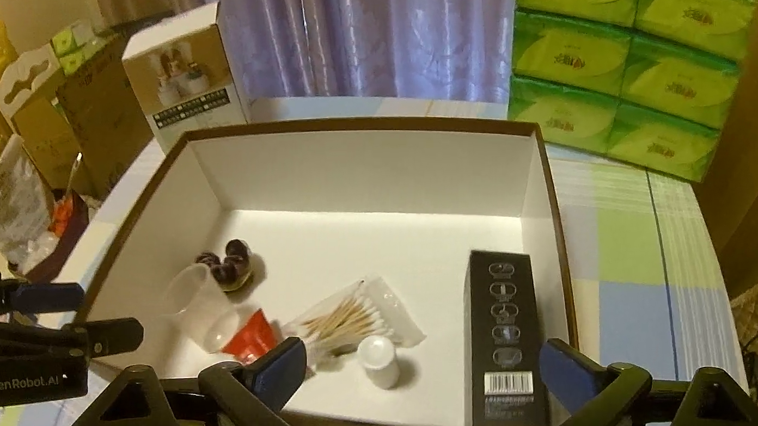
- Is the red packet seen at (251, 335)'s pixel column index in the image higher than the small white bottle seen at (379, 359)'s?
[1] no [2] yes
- [1]
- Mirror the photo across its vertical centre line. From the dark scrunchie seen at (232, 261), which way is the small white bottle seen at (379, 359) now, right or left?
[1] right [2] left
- [2]
